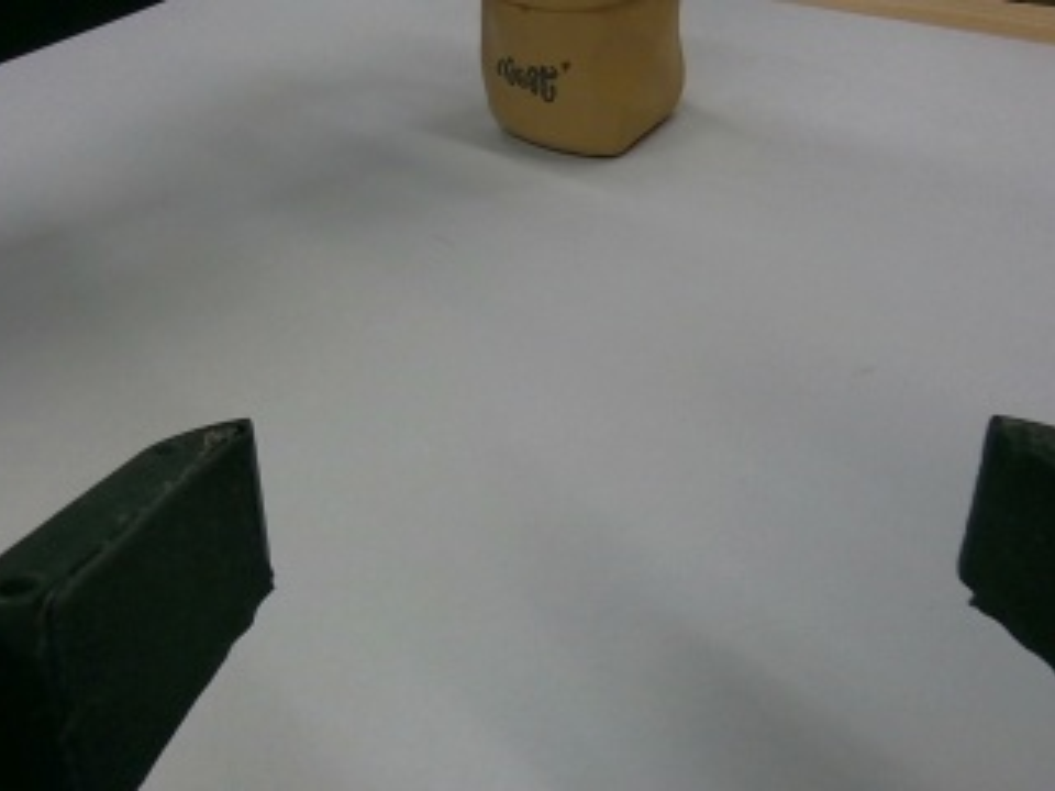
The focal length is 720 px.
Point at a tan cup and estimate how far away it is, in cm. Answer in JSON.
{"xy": [585, 74], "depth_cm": 26.6}
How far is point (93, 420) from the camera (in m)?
0.227
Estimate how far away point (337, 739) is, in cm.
14.7
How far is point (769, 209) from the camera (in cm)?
25.2
